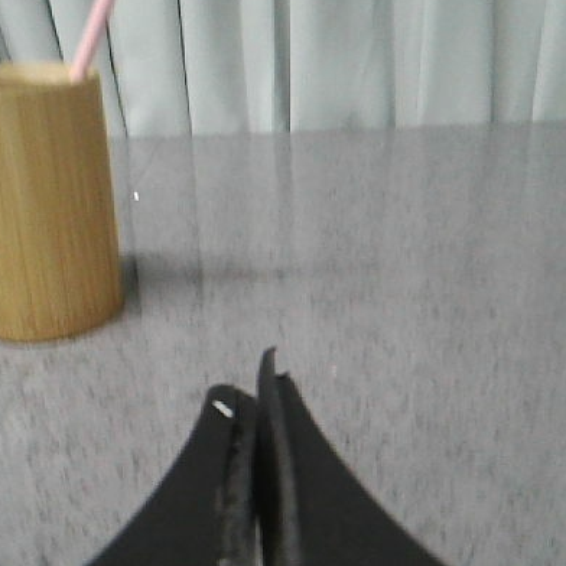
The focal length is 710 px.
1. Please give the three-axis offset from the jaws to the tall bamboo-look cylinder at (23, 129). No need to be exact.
105 mm left, 3 mm up, 231 mm forward
